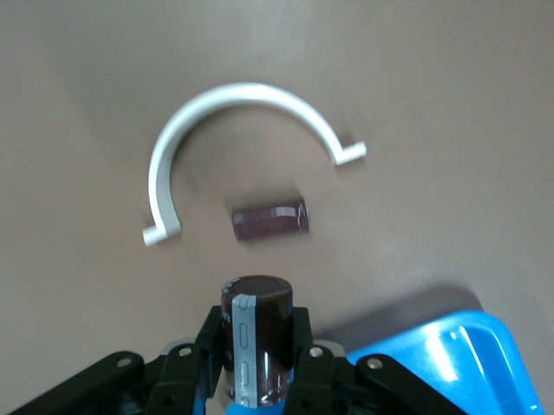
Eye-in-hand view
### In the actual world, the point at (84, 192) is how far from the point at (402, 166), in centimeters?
28.6cm.

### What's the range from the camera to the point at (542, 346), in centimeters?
30.4cm.

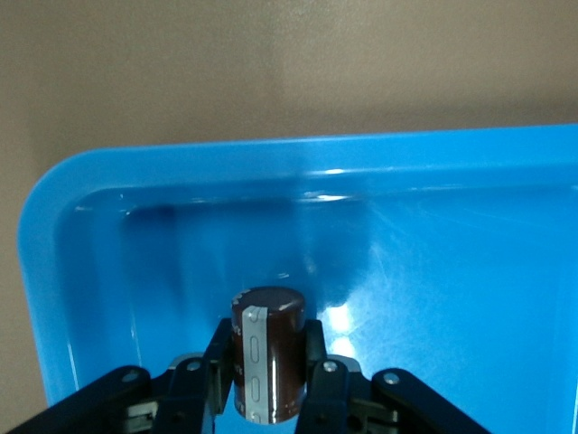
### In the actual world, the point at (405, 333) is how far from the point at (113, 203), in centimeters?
13.8cm.

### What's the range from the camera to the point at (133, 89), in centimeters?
14.2cm.

